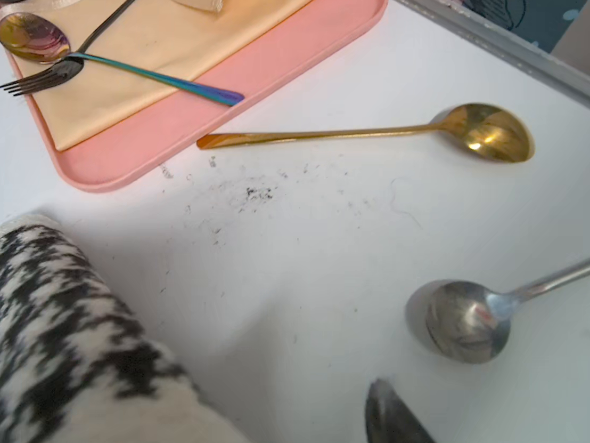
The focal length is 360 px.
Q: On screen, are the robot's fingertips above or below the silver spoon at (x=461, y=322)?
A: Below
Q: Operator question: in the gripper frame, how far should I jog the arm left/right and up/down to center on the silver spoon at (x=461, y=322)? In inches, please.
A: 3.7 in right, 1.4 in down
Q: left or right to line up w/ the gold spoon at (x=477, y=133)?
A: Right
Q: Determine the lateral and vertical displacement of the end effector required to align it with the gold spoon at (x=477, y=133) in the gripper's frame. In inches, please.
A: 5.1 in right, 0.9 in up
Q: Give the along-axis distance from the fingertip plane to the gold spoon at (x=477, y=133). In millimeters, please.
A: ~146 mm
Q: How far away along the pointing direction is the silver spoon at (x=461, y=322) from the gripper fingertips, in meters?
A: ~0.064 m
